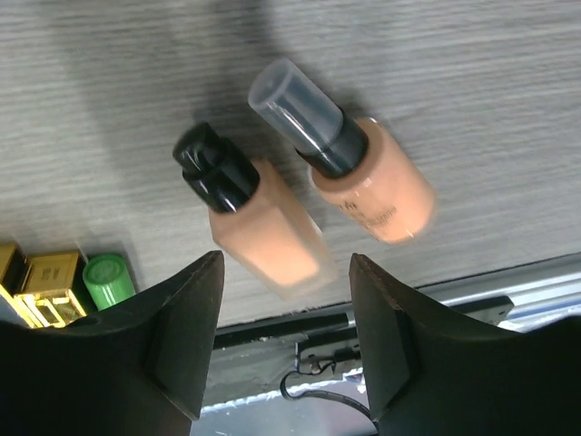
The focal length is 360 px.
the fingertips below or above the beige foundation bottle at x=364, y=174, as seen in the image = below
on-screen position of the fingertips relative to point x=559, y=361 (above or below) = above
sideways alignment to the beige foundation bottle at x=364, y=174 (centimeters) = right: 2.9
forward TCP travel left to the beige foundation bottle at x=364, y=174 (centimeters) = 1.4
